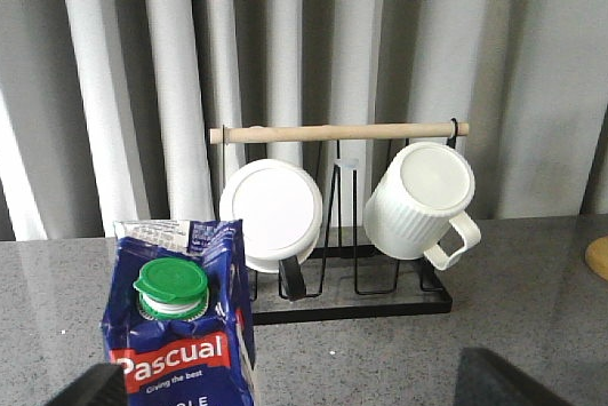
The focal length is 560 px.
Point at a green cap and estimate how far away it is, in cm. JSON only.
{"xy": [170, 285], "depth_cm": 24.7}
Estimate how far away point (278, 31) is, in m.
0.609
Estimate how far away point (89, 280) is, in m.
0.614
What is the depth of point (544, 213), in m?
0.760
